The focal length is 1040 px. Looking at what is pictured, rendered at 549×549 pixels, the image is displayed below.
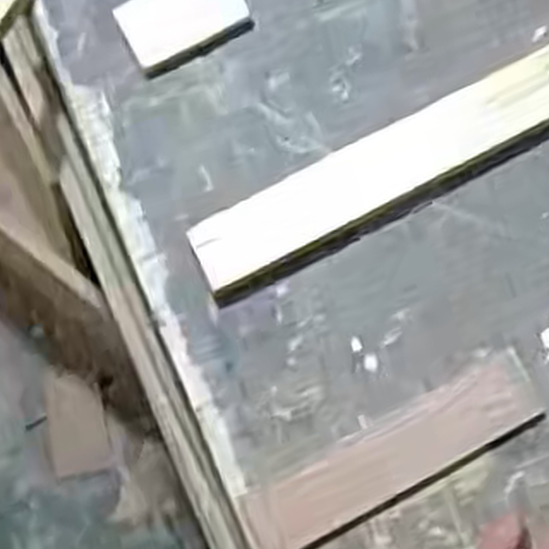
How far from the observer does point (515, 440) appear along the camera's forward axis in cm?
59.9

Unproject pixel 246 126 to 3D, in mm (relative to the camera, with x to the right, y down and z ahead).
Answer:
(-18, -94, 652)

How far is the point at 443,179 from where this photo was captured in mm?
625

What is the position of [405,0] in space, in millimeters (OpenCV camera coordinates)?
(86, -179, 661)

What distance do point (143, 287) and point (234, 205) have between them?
72 mm

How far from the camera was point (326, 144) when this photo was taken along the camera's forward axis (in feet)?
2.105

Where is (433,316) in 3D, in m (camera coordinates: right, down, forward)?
(0.095, 0.025, 0.620)

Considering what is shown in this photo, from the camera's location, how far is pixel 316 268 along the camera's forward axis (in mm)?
625

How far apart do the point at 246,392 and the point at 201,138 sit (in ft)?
0.523

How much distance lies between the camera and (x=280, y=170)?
639 millimetres

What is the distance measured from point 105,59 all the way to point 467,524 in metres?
0.358

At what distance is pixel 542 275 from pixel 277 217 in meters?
0.164

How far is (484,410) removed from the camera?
603mm

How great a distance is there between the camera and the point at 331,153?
62.7cm

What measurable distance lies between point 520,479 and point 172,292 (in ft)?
0.750

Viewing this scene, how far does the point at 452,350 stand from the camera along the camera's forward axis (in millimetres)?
614

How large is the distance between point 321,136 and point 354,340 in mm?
128

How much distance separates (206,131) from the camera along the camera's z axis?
0.653 m
